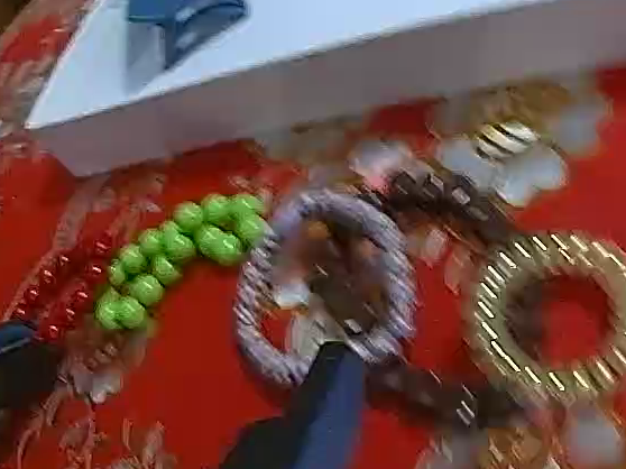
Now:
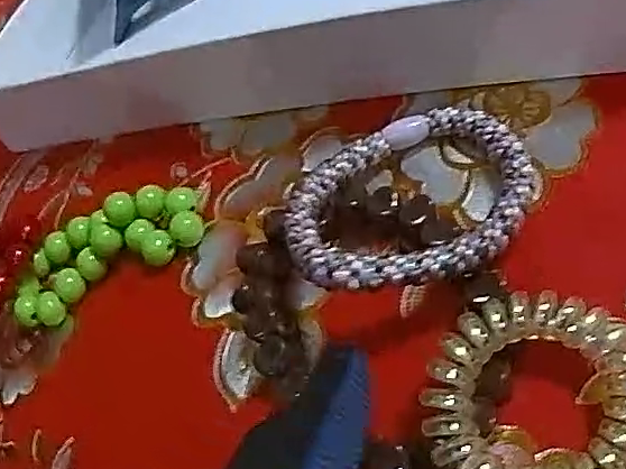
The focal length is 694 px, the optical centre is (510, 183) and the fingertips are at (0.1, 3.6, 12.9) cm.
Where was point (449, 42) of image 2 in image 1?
[469, 50]
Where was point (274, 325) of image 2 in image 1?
[349, 304]
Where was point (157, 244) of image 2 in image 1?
[227, 246]
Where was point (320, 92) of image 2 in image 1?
[358, 102]
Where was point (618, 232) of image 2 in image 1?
out of view
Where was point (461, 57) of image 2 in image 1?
[482, 62]
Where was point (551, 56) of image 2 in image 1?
[564, 54]
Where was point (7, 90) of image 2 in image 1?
[69, 122]
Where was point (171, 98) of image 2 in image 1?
[225, 117]
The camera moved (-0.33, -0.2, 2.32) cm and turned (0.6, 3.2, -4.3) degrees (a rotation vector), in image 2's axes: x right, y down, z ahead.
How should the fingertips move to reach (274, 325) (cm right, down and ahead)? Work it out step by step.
Same point in image 1: (349, 304)
Lens distortion: too large to triangulate
Estimated depth ≈ 15.0 cm
Right of the camera ≈ -5.4 cm
Down from the camera ≈ 3.3 cm
From the fingertips = (right, down, depth) - fingertips = (-5.4, 3.3, 15.0) - (0.1, 3.6, 12.9) = (-5.5, -0.3, 2.1) cm
Between the fingers? no
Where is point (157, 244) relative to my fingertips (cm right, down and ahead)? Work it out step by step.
Same point in image 1: (227, 246)
Lens distortion: too large to triangulate
Estimated depth ≈ 16.5 cm
Right of the camera ≈ -9.3 cm
Down from the camera ≈ 1.6 cm
From the fingertips = (right, down, depth) - fingertips = (-9.3, 1.6, 16.5) - (0.1, 3.6, 12.9) = (-9.4, -2.0, 3.6) cm
Between the fingers? no
